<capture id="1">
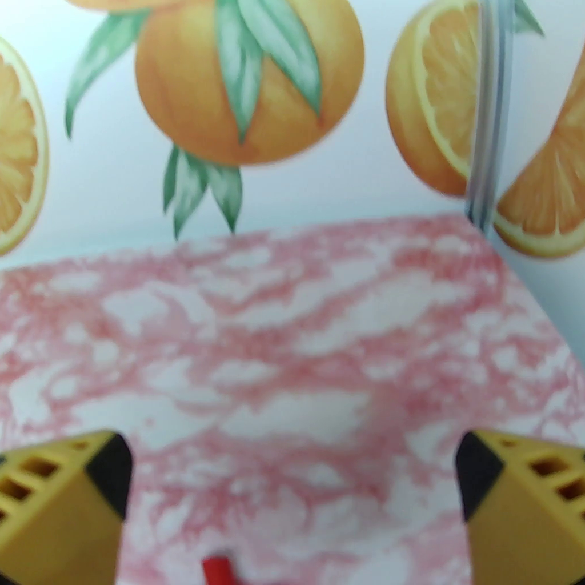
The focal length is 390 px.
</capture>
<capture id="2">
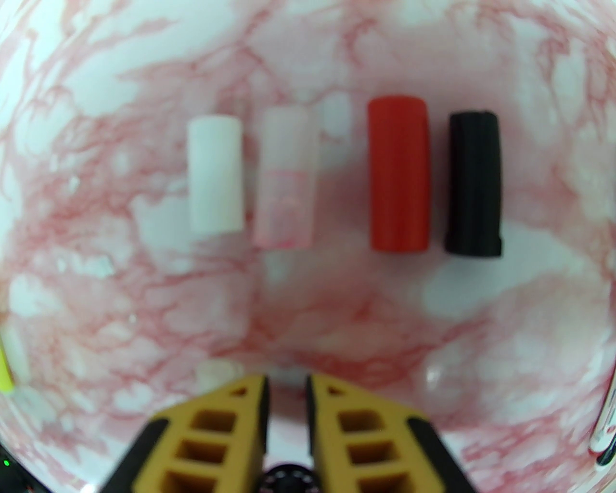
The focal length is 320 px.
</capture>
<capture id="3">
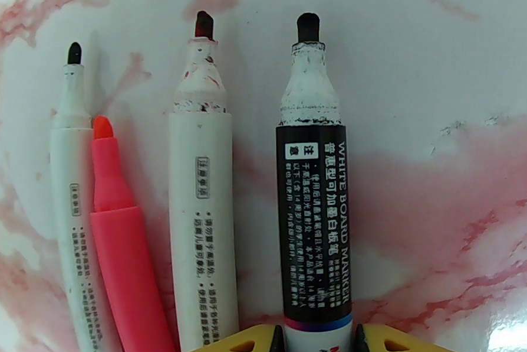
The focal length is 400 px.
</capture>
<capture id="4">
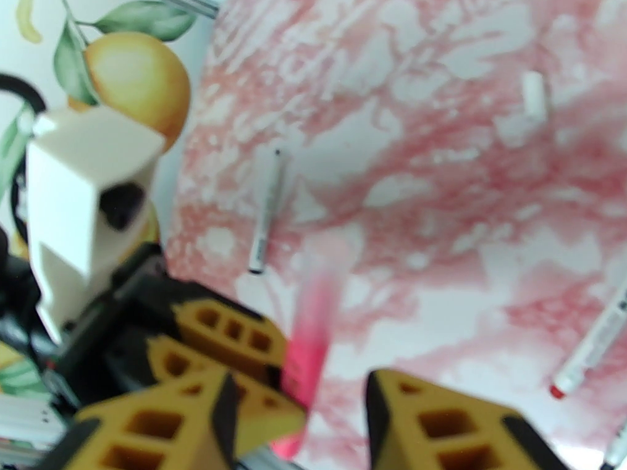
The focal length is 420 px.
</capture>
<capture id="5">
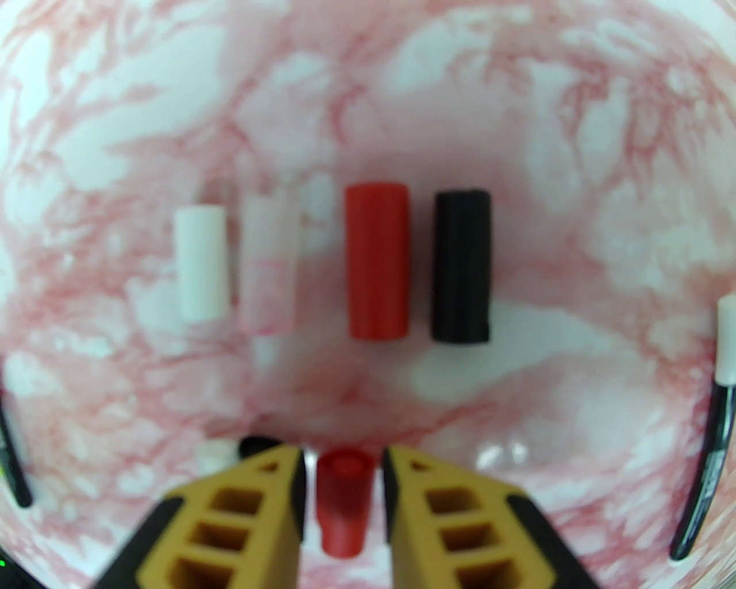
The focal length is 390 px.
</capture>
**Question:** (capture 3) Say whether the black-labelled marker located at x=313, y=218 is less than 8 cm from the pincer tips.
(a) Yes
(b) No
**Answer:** a

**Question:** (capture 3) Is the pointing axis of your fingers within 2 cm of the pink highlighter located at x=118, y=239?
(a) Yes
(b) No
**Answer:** b

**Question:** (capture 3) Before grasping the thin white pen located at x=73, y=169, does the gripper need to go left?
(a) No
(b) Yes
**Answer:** b

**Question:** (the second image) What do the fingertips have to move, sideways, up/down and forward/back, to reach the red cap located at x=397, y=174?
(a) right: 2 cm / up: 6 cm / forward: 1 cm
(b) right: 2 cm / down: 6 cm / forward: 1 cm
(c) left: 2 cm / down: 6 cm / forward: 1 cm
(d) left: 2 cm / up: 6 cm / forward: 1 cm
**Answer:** a

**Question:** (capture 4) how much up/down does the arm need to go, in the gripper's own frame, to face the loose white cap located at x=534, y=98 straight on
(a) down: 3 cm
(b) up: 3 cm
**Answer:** b

